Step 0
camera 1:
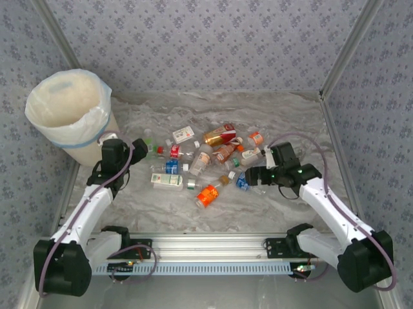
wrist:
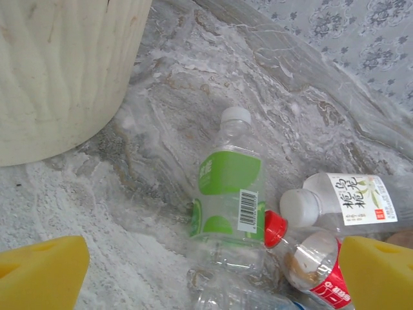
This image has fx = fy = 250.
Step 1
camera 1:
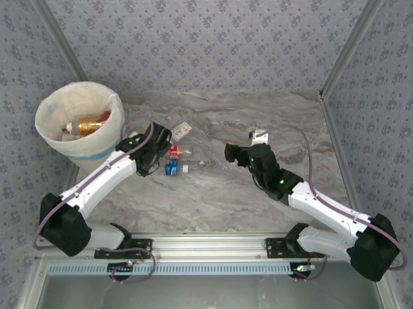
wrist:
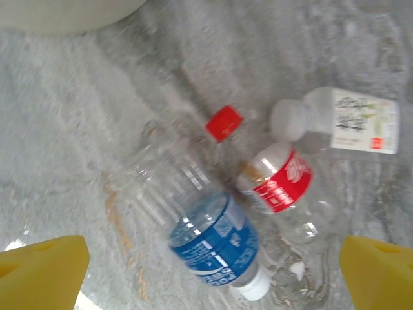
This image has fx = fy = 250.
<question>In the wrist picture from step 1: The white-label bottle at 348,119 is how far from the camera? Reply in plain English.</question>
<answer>From the lens, the white-label bottle at 348,119 is about 23.8 cm away.</answer>
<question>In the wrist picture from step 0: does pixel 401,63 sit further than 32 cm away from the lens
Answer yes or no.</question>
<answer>yes</answer>
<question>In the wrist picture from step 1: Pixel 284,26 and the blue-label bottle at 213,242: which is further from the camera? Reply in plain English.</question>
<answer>Measured from the camera, the farther of pixel 284,26 and the blue-label bottle at 213,242 is pixel 284,26.</answer>
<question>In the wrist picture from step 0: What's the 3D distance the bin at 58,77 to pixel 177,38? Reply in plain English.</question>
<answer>A string stretched from the bin at 58,77 to pixel 177,38 would measure 23.6 cm.</answer>
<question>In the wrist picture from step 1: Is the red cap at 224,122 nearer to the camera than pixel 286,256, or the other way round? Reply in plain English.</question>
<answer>In the comparison between pixel 286,256 and the red cap at 224,122, the closer to the camera is the red cap at 224,122.</answer>
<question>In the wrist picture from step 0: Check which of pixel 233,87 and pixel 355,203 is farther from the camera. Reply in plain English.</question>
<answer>Of the pair pixel 233,87 and pixel 355,203, the one farther out is pixel 233,87.</answer>
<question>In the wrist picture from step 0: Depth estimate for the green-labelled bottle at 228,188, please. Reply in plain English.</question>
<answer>The green-labelled bottle at 228,188 lies at roughly 21.0 cm from the camera.</answer>
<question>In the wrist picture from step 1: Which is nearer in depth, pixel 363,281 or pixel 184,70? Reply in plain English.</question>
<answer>Of the two, pixel 363,281 and pixel 184,70, the one nearest the camera is pixel 363,281.</answer>
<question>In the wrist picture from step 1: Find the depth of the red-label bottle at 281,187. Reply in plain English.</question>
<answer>In camera coordinates, the red-label bottle at 281,187 has a depth of 20.3 cm.</answer>
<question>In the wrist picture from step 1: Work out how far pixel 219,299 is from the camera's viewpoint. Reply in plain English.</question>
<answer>The estimated depth of pixel 219,299 from the camera is 25.0 cm.</answer>
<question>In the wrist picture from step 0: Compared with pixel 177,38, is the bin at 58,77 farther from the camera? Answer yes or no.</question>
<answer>no</answer>
